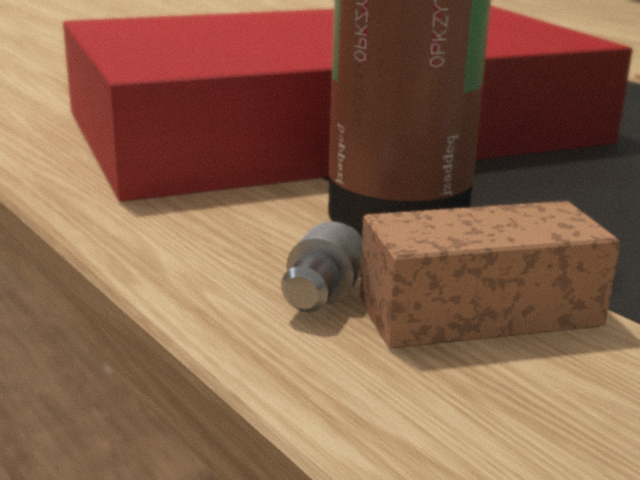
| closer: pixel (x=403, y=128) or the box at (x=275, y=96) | Pixel (x=403, y=128) |
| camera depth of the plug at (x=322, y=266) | 23.9cm |
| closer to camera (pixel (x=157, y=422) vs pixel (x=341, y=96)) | Pixel (x=341, y=96) |
